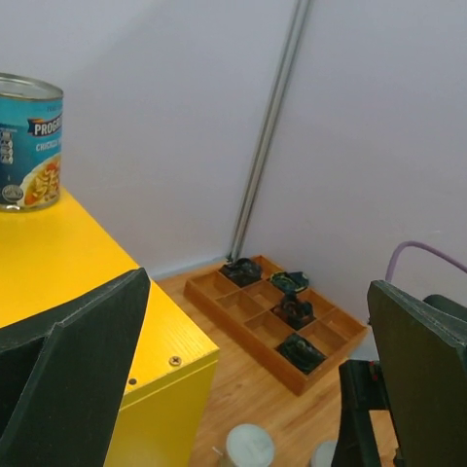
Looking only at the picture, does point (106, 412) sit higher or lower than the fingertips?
lower
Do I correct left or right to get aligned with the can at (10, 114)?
left
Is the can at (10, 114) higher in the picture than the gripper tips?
yes
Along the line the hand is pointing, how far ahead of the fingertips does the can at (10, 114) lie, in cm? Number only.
20.2
